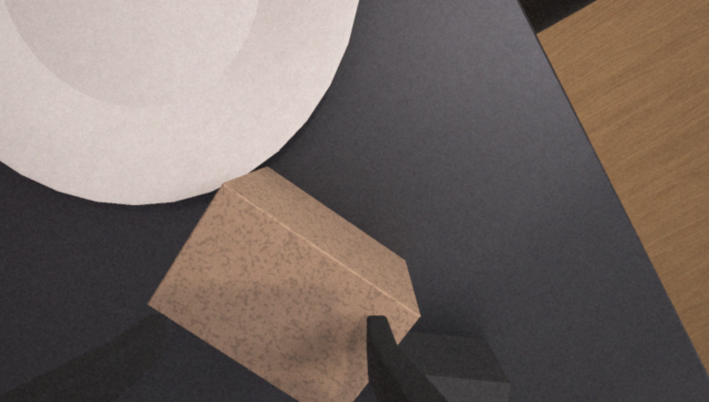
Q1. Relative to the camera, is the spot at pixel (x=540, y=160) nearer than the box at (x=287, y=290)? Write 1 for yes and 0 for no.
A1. 0

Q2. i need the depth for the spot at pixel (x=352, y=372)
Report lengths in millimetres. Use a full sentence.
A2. In this image, the depth of the spot at pixel (x=352, y=372) is roughly 181 millimetres.

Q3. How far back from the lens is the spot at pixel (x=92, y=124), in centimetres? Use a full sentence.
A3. From the lens, the spot at pixel (x=92, y=124) is about 23 centimetres away.

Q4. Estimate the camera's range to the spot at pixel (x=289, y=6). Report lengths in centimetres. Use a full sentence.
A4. From the lens, the spot at pixel (x=289, y=6) is about 22 centimetres away.

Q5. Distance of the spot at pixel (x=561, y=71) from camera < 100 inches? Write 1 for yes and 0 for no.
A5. 1

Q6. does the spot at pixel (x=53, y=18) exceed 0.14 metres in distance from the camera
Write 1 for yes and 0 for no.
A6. 1

